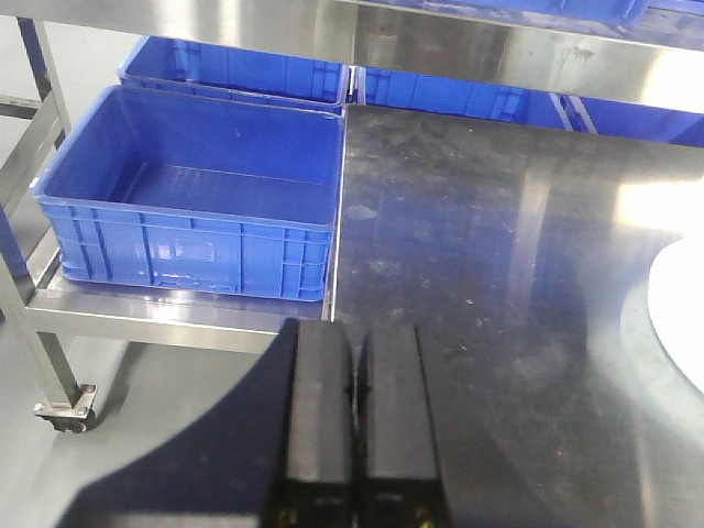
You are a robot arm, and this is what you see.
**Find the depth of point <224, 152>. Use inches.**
About 41.9 in

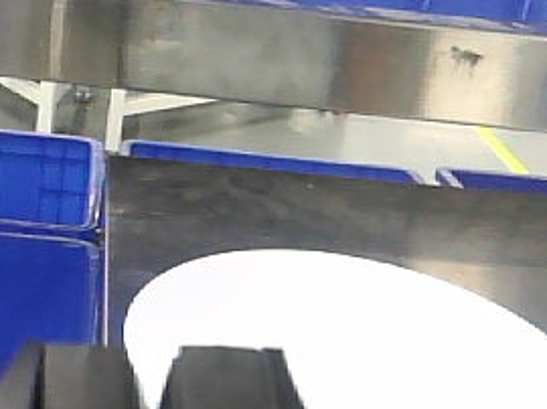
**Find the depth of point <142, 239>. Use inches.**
About 20.4 in

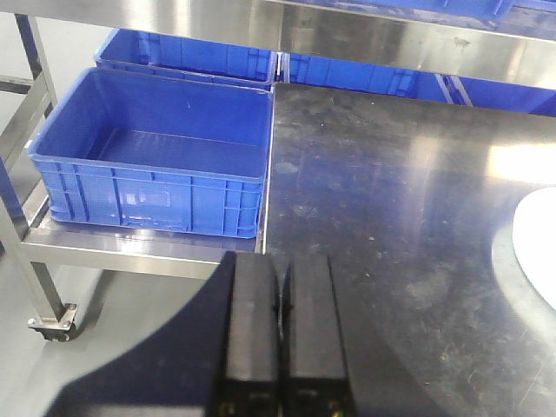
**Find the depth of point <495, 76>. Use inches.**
About 21.4 in

